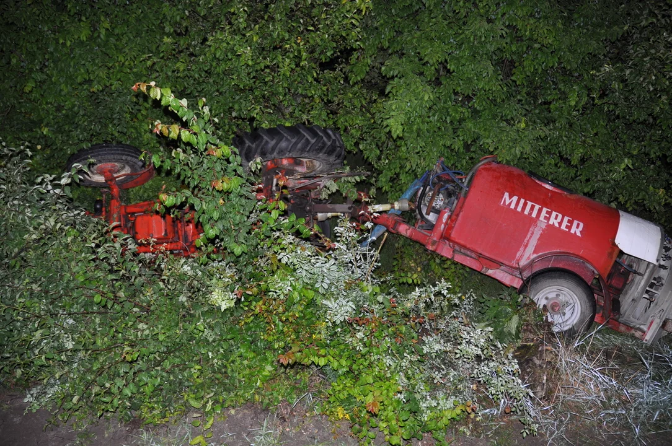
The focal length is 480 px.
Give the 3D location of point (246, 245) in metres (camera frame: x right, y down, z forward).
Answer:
(-0.77, 0.19, 4.12)

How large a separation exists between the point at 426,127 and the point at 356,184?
3091 mm

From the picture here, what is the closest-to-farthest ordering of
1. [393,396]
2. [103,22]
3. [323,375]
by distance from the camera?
[393,396] < [323,375] < [103,22]

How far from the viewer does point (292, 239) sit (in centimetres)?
423

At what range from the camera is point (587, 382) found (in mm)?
4742

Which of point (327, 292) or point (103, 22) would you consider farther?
point (103, 22)

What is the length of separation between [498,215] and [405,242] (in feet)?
6.63

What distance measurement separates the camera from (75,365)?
407cm

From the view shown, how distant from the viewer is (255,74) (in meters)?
6.60

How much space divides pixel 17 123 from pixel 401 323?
239 inches

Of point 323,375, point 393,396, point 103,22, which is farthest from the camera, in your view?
point 103,22

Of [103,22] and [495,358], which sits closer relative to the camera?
[495,358]

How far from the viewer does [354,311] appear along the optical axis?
4094 mm

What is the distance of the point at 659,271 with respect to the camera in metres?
6.02

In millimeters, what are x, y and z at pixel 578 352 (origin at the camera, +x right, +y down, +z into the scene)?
(2596, 1389, 5113)

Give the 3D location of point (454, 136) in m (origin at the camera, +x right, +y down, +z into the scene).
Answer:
(1.73, -1.26, 6.97)

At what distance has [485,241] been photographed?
6121mm

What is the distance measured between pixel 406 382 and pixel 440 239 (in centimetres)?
284

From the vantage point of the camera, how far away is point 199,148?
3602 mm

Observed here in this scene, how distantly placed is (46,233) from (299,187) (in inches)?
113

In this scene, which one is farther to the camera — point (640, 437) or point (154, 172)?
point (154, 172)

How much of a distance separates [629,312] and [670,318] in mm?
435

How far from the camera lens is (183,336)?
4105mm
